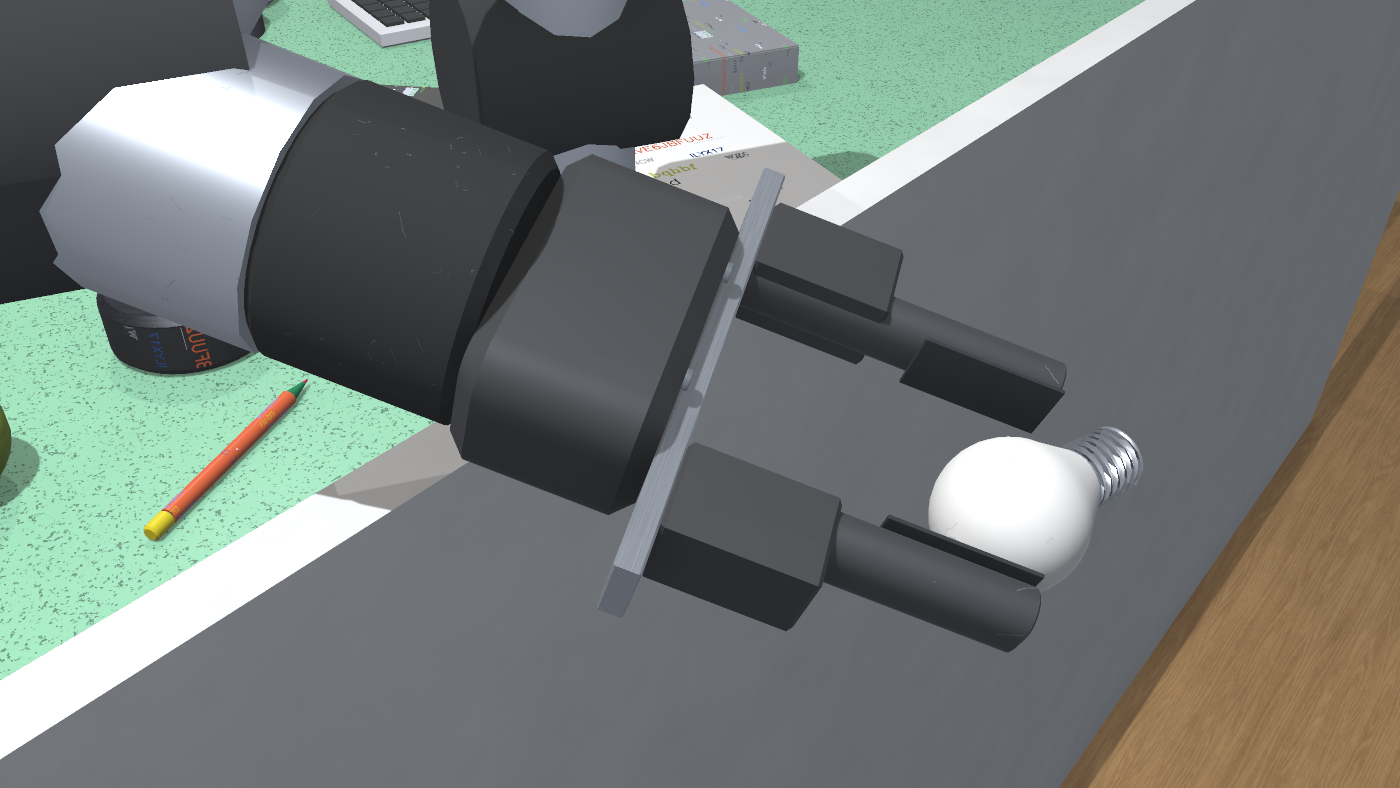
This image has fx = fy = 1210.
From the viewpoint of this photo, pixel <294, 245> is 25 centimetres away.
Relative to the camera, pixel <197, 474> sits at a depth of 56 centimetres.
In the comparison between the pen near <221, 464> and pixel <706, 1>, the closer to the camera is the pen near <221, 464>.
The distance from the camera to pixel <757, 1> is 113 centimetres.
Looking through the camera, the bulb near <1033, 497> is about 26 centimetres away.
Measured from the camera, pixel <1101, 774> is 129 centimetres away.
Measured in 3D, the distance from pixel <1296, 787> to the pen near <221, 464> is 118 centimetres.
